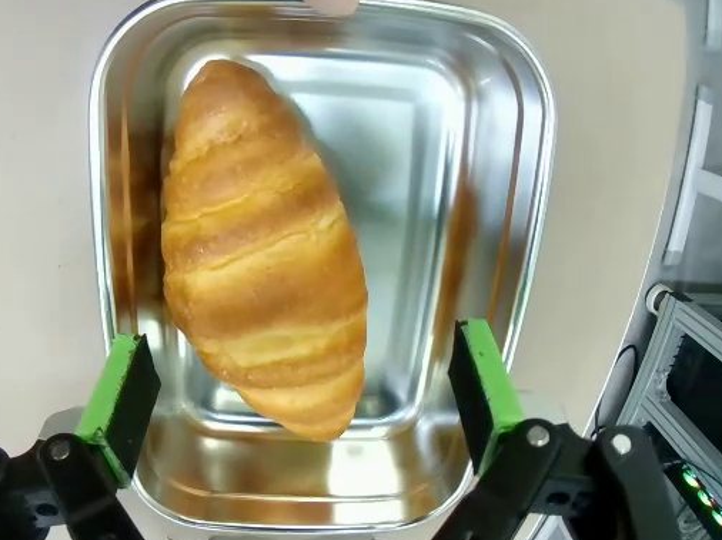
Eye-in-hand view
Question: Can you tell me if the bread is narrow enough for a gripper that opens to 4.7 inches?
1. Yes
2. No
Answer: 1. Yes

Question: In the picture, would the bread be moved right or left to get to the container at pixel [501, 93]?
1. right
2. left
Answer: 1. right

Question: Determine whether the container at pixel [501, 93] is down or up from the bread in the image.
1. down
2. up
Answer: 2. up

